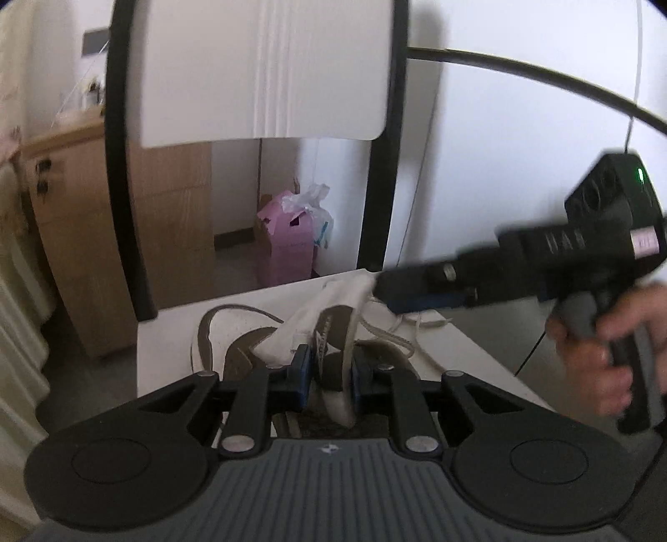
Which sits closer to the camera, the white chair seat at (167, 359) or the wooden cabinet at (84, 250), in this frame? The white chair seat.
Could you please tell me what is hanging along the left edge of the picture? It looks like a pale, cream-coloured curtain.
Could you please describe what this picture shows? A black gripper reaches toward brown and white shoes on a white seat with a dark frame, while a hand holds another black device on the right and a wooden cabinet and a pink container stand in the background.
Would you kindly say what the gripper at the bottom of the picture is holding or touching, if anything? Its fingers are closed around part of a white and brown shoe.
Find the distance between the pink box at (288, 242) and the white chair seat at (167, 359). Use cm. ~62.8 cm.
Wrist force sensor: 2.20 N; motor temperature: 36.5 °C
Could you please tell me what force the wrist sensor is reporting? The wrist force sensor is reporting 2.20 N.
